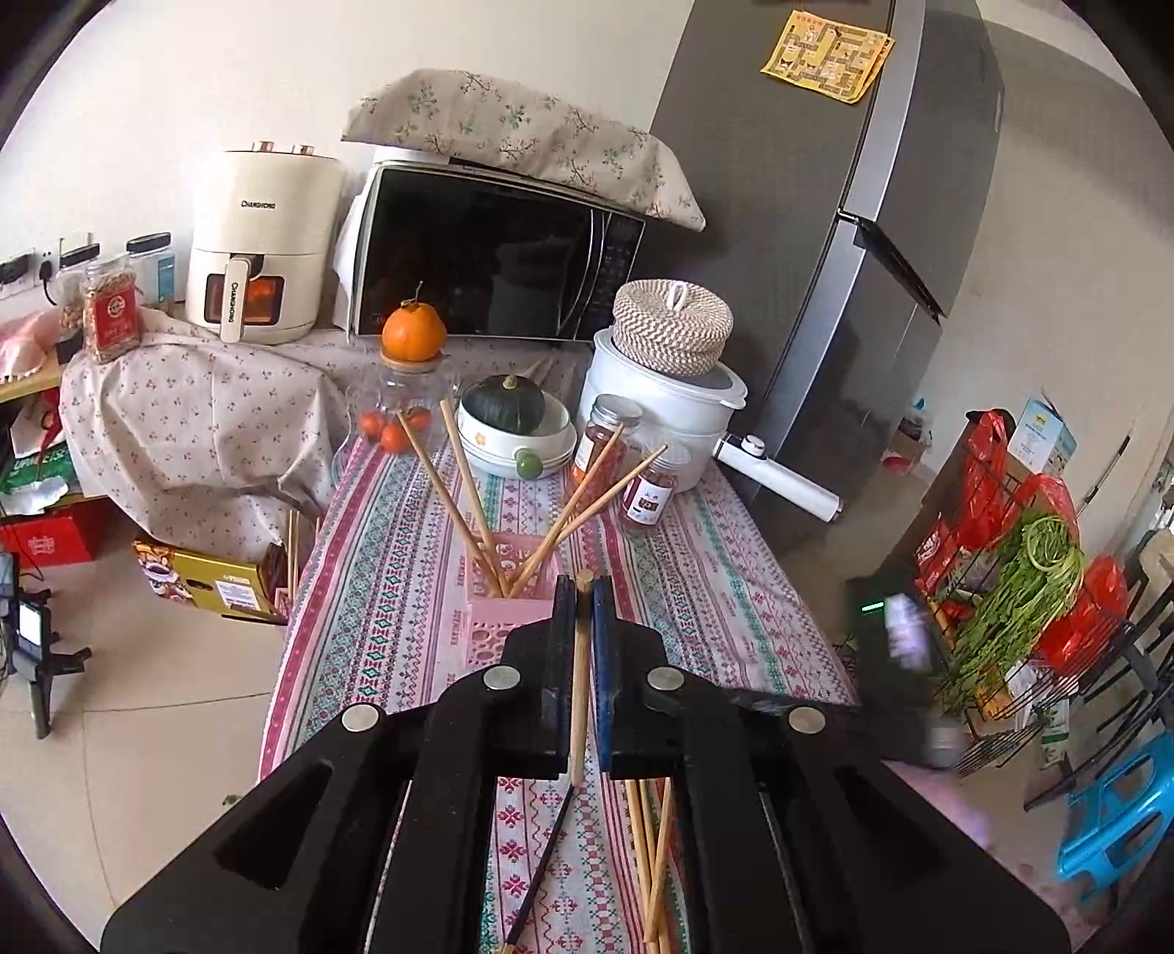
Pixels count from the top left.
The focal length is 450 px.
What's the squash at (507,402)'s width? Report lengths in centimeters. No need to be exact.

11

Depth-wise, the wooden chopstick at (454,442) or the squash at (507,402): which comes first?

wooden chopstick

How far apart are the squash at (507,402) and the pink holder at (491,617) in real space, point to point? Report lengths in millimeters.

333

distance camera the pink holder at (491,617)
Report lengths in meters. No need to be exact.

0.33

